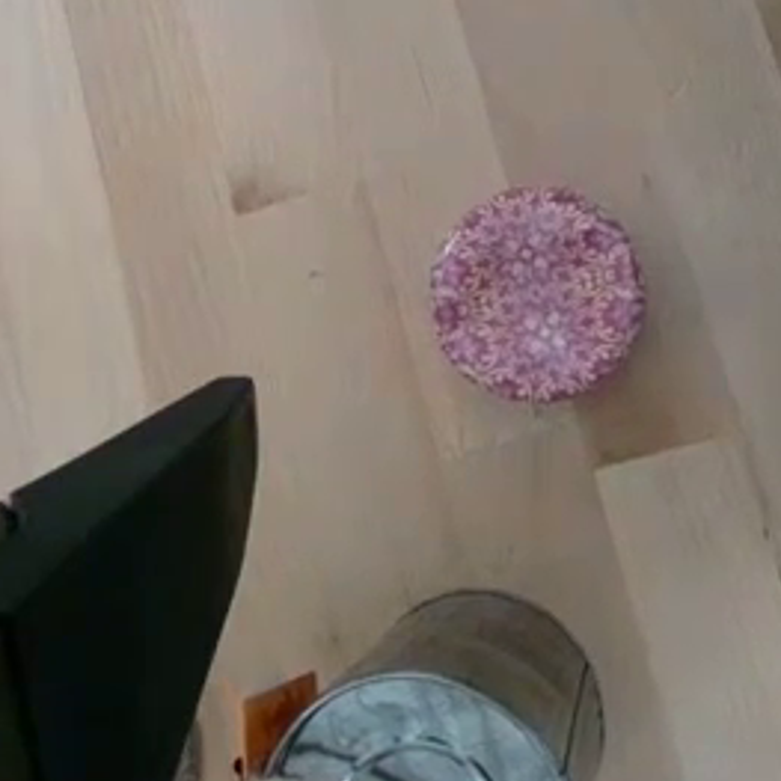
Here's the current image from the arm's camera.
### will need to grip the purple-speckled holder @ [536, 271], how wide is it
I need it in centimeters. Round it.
Approximately 6cm

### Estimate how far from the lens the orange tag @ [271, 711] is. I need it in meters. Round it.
Approximately 0.24m

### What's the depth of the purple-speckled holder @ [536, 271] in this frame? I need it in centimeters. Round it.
Approximately 27cm

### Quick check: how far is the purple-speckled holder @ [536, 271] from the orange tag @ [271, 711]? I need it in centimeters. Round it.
Approximately 13cm

